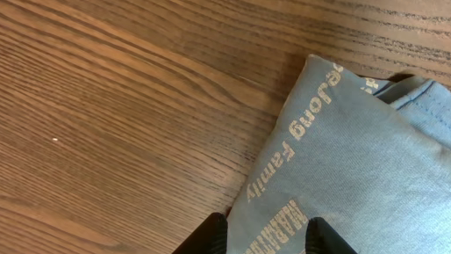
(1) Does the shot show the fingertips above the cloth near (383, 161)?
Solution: No
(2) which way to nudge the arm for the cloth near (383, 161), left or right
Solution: right
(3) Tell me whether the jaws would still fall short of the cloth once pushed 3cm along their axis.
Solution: Yes
